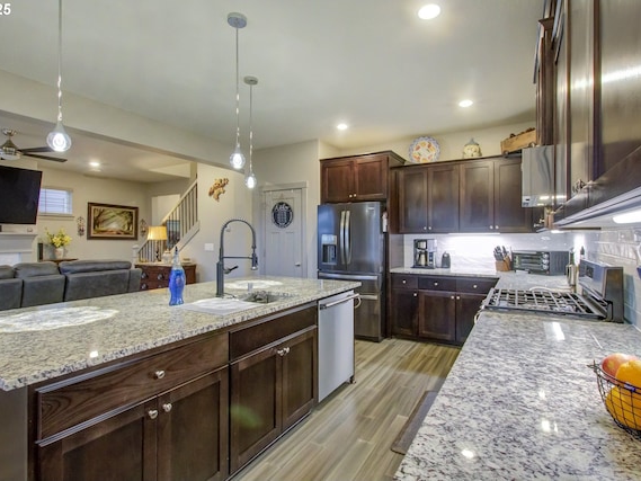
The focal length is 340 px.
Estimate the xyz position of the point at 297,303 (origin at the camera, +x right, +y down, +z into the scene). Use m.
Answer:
(-0.15, 0.42, 2.26)

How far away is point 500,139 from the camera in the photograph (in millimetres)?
4352

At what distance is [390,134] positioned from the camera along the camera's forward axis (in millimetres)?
4693

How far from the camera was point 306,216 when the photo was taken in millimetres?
4953

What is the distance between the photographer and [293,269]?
5.07 meters

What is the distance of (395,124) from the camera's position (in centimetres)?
428

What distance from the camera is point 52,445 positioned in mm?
1115

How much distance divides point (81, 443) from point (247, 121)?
362 centimetres

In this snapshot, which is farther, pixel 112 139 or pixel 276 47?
pixel 112 139

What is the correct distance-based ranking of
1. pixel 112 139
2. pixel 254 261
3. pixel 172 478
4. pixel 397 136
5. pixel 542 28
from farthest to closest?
1. pixel 397 136
2. pixel 112 139
3. pixel 254 261
4. pixel 542 28
5. pixel 172 478

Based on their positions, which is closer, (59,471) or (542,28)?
(59,471)

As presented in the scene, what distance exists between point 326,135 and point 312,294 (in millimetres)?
2887

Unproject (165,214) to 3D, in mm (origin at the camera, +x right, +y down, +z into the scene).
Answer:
(-3920, -652, 8619)

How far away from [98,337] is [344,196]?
3.68m

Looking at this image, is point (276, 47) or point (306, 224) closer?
point (276, 47)

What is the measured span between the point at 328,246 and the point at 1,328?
352 cm

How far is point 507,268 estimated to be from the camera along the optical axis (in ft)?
13.8

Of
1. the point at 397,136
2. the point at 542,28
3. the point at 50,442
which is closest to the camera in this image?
the point at 50,442

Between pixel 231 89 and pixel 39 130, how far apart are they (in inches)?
124

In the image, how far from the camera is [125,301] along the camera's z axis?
2109 millimetres

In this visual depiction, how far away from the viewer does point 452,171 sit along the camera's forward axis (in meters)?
4.30

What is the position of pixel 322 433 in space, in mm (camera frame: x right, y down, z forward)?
(15, 1312, 2328)

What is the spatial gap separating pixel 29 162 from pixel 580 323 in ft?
26.0
